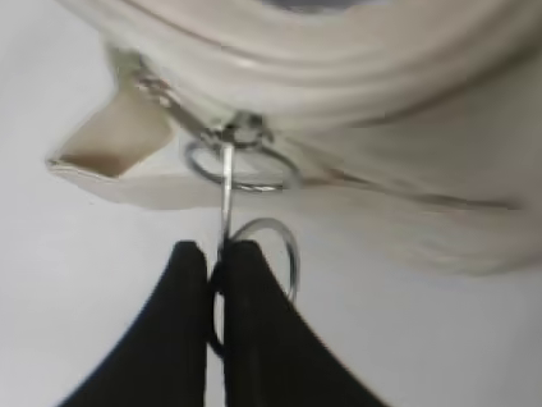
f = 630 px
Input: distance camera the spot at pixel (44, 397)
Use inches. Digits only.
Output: 9.3
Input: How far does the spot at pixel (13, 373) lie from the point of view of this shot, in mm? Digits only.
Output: 247
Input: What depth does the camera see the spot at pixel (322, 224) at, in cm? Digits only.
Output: 21.1
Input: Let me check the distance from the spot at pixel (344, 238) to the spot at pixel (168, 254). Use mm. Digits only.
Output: 70
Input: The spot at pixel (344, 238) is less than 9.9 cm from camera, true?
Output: no
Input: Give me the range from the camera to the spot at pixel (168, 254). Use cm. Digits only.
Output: 23.7
